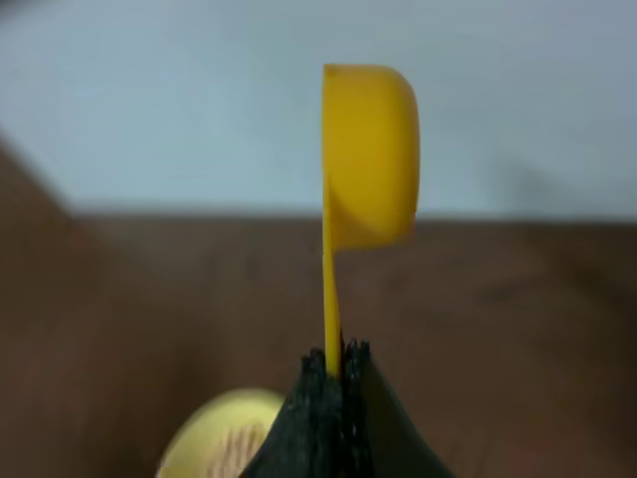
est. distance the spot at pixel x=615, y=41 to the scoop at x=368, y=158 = 303 mm
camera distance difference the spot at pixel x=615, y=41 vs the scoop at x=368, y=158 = 189 mm
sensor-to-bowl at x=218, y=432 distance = 341 mm
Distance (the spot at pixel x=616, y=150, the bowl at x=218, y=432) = 409 mm
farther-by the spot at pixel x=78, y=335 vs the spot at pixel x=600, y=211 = 192 mm
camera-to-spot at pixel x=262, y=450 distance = 66 mm
